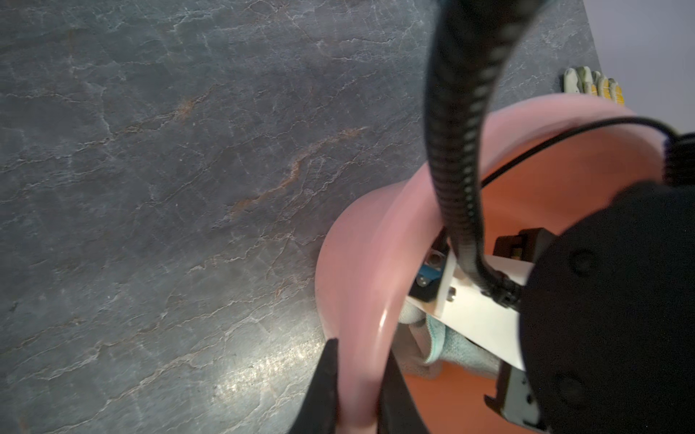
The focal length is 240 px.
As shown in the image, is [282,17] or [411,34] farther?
[411,34]

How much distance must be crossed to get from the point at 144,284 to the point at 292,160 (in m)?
0.167

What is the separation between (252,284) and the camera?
236 mm

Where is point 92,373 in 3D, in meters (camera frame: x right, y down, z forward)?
(-0.207, 0.119, 0.195)

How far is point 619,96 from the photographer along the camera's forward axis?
430 millimetres

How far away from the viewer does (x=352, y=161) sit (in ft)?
0.917

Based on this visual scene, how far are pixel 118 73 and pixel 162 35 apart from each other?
0.172ft

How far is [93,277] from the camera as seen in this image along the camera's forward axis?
7.88 inches

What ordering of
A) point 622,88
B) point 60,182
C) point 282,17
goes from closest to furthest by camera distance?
point 60,182
point 282,17
point 622,88

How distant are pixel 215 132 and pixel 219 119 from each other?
0.013 metres

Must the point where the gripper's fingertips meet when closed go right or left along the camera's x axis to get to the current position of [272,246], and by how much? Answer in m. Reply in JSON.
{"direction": "left", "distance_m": 0.077}

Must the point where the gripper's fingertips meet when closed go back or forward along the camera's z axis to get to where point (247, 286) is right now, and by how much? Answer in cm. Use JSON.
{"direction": "forward", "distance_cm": 14.0}

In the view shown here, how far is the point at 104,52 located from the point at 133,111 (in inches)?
2.07

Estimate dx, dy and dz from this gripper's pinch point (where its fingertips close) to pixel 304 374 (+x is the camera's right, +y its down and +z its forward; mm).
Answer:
(-46, 99, 149)

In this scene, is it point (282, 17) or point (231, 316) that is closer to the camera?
point (231, 316)

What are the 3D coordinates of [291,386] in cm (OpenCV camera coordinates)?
(-5.7, 15.8, 23.9)

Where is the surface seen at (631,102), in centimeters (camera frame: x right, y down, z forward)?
(50.9, -18.9, 44.0)

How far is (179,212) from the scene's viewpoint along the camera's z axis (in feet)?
0.731

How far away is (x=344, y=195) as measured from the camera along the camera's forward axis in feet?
0.896

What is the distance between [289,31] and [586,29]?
0.556m

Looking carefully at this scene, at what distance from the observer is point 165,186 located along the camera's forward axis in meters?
0.221

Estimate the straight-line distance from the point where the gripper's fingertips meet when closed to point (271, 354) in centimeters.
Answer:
17.7

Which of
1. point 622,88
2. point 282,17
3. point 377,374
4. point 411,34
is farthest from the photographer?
point 622,88

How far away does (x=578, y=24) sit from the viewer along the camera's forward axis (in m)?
0.444

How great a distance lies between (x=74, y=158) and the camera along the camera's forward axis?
20.3 centimetres

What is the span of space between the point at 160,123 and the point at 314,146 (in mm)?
142

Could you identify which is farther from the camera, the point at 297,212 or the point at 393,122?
the point at 393,122
